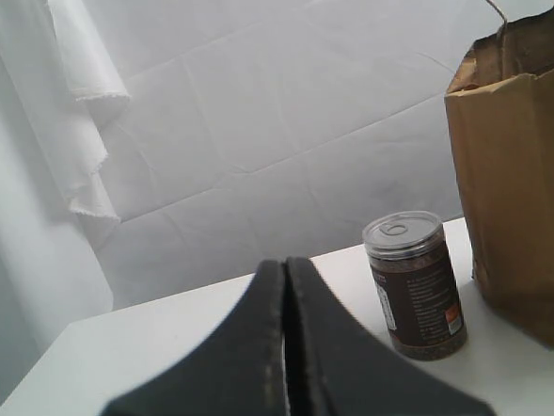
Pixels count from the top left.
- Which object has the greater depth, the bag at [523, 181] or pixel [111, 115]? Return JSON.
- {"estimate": "pixel [111, 115]"}
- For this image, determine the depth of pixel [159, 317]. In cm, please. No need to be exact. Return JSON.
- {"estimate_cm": 67}
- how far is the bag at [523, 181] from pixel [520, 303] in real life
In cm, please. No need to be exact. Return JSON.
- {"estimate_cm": 13}
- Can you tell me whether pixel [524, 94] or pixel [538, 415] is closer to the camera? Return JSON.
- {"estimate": "pixel [524, 94]"}
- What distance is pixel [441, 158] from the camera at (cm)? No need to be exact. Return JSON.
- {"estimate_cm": 84}
